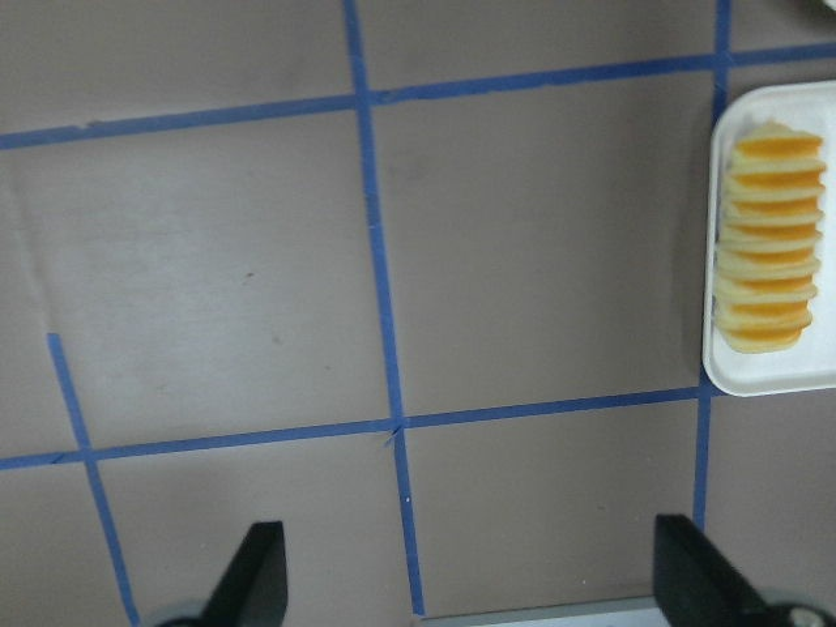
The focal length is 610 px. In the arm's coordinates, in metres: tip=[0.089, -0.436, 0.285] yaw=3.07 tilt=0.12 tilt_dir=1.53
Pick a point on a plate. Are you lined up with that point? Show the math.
Plate: at (805, 107)
Going straight down, the gripper lands at: (435, 301)
Error right in the picture ≈ 0.250 m
Error up in the picture ≈ 0.129 m
Picture right, in the arm's axes = (cos(yaw), sin(yaw)) = (cos(3.07), sin(3.07)) = (-0.997, 0.072)
Picture up, in the arm's axes = (-sin(yaw), cos(yaw)) = (-0.072, -0.997)
Move = error right × picture right + error up × picture up = 0.250 × (-0.997, 0.072) + 0.129 × (-0.072, -0.997) = (-0.259, -0.111) m
New position = tip + move = (0.089, -0.436) + (-0.259, -0.111) = (-0.170, -0.547) m
Distance to move = √((-0.259)² + (-0.111)²) = 0.282 m
Lined up (within 0.02 m)? 0.282 ≥ 0.02, so no
